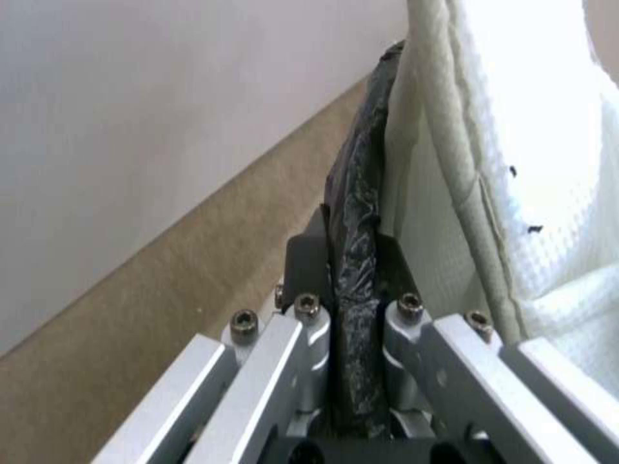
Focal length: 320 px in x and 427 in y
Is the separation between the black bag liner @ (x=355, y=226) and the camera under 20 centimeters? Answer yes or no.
Yes
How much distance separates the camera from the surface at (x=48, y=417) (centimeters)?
Approx. 35.7 centimeters
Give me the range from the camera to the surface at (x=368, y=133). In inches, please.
Approx. 4.8 inches
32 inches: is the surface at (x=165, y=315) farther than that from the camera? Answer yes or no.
No
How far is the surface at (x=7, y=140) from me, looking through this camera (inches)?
Approx. 10.1 inches
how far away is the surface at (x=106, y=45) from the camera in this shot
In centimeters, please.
Approx. 28.8 centimeters
